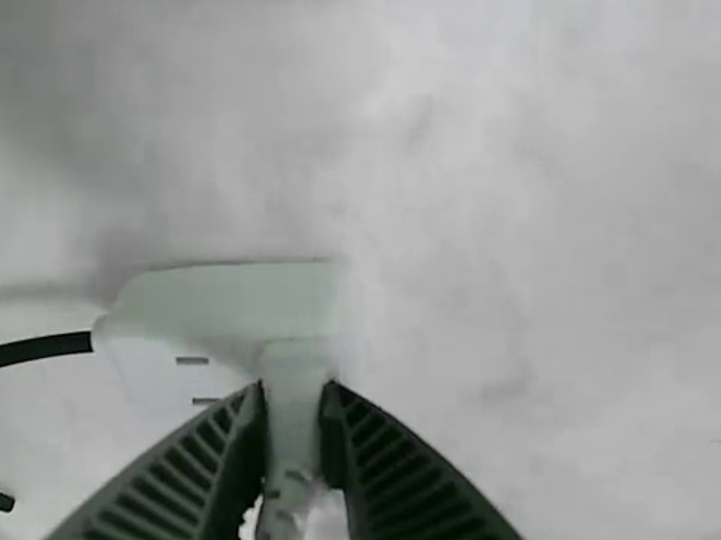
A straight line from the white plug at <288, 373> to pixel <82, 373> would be 3 in long.
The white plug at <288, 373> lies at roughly 5 in from the camera.
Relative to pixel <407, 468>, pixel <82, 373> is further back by 2 in.
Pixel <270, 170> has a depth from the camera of 5 in.
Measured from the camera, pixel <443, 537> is 4 in away.
